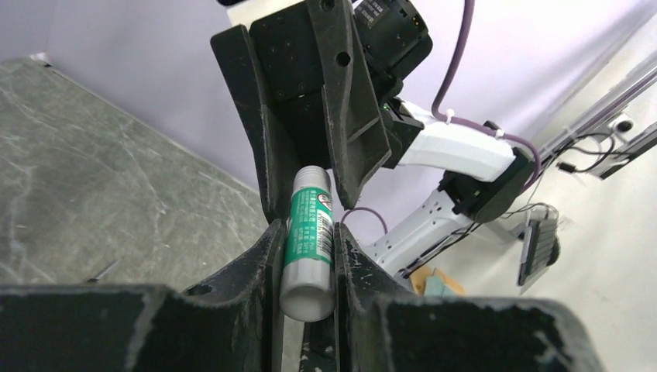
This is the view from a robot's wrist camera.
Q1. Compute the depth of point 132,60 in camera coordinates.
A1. The estimated depth of point 132,60 from the camera is 28.1 in.

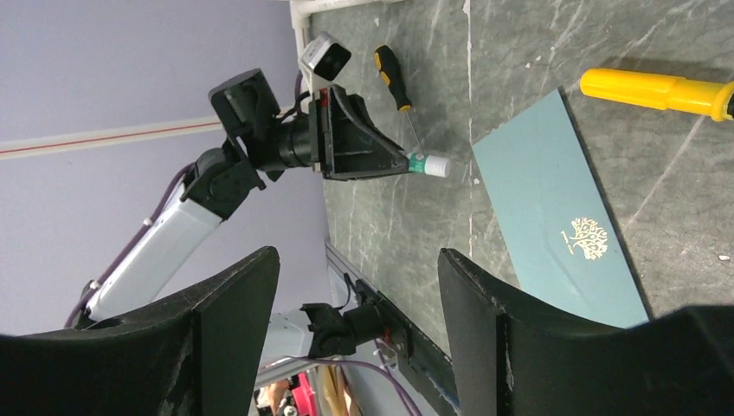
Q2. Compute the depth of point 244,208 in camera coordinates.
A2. The estimated depth of point 244,208 from the camera is 32.0 in.

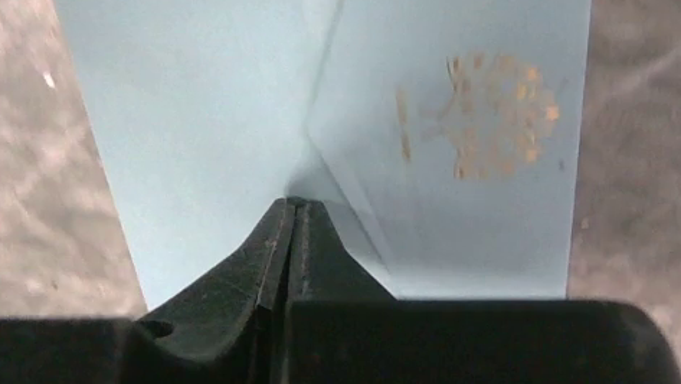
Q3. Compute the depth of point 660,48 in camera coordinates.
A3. The estimated depth of point 660,48 from the camera is 5.1 in.

